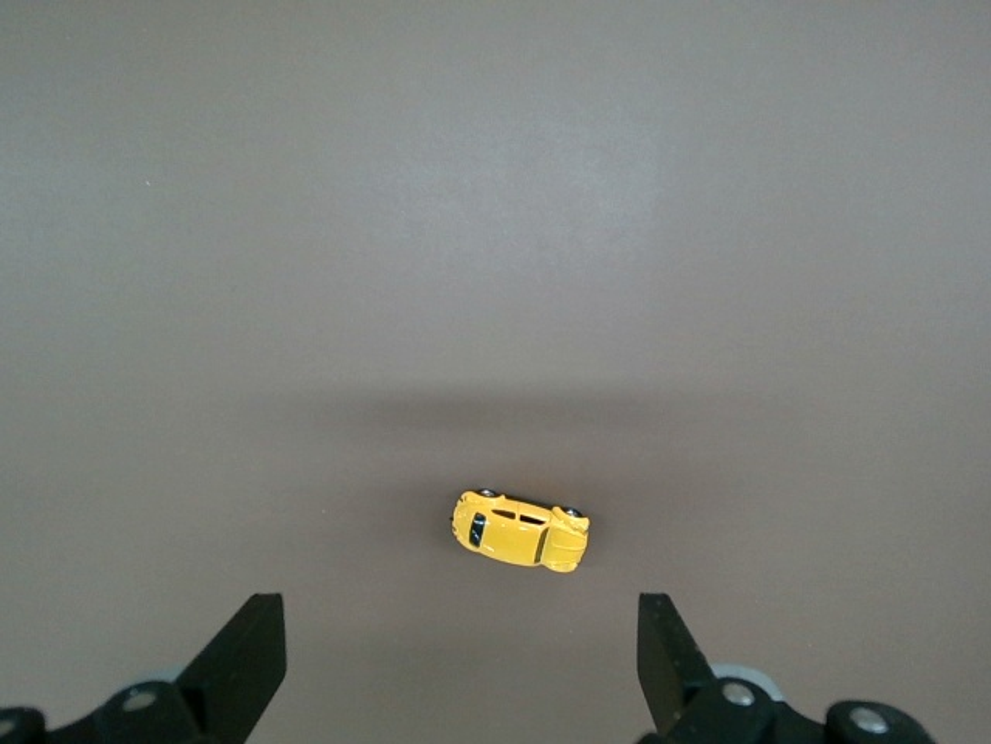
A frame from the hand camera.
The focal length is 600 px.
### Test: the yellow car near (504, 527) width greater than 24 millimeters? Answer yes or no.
Yes.

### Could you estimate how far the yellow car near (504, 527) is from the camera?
444 millimeters.

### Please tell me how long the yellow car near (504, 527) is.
104 millimeters.

